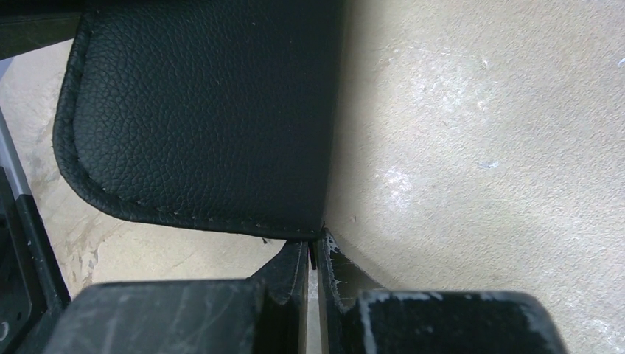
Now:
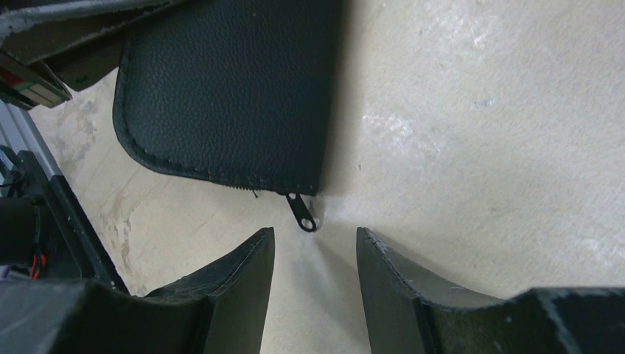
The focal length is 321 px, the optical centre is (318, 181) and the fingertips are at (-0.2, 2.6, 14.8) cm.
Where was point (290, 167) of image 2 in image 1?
[293, 208]
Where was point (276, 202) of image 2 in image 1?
[263, 246]
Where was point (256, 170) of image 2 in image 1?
[253, 213]
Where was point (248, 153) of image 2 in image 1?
[243, 192]
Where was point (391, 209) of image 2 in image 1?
[386, 267]
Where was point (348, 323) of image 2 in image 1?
out of view
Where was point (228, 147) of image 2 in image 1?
[219, 183]
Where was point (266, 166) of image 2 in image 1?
[265, 207]
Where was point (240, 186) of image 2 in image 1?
[232, 232]
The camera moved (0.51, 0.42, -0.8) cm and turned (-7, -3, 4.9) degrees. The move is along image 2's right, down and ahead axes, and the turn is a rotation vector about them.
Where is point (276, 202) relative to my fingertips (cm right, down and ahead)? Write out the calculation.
Same point in image 1: (263, 246)
Lens distortion: small
With the camera's turn undone = (263, 246) rotated by (7, 3, -4.9) degrees = (285, 209)
Shift in x = 285 - 276 = 9 px, too small to triangulate
Depth ≈ 18.1 cm
Right of the camera = (x - centre x) · depth / focal length = (276 - 318) · 18.1 / 321 = -2.4 cm
Down from the camera = (y - centre y) · depth / focal length = (202 - 181) · 18.1 / 321 = 1.2 cm
Offset = (right, down, depth) - fingertips = (-2.4, 1.2, 18.1) - (-0.2, 2.6, 14.8) = (-2.2, -1.4, 3.3) cm
If I closed now, would that point be between the fingertips? no
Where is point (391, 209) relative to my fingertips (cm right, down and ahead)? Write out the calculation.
Same point in image 1: (386, 267)
Lens distortion: small
With the camera's turn undone = (386, 267) rotated by (7, 3, -4.9) degrees = (407, 220)
Shift in x = 407 - 391 = 16 px
Pixels from centre = 407 - 318 = 89 px
Depth = (focal length · move right - pixels from centre · move ahead) / shift = (321 · 0.51 - 89 · (-0.8)) / 16 = (163.71 - (-71.2)) / 16 = 234.91 / 16 = 14.7 cm
Right of the camera = (x - centre x) · depth / focal length = (391 - 318) · 14.7 / 321 = 3.3 cm
Down from the camera = (y - centre y) · depth / focal length = (209 - 181) · 14.7 / 321 = 1.3 cm
Offset = (right, down, depth) - fingertips = (3.3, 1.3, 14.7) - (-0.2, 2.6, 14.8) = (3.5, -1.3, -0.1) cm
If I closed now, would that point be between the fingertips? maybe
